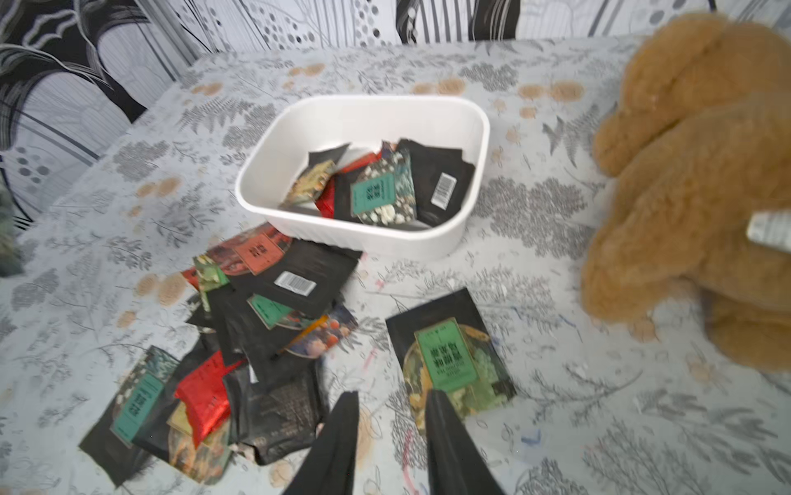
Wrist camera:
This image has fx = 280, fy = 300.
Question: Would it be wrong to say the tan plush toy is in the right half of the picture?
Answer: No.

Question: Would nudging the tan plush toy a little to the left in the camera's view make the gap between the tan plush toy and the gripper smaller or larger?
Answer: Smaller.

